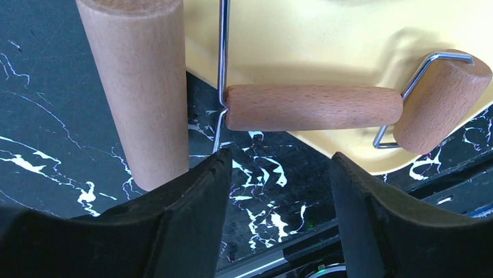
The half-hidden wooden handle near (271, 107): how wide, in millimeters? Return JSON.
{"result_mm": 22}
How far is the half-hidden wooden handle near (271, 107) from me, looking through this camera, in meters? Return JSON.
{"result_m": 0.134}
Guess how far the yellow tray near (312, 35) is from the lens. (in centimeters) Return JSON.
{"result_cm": 14.7}
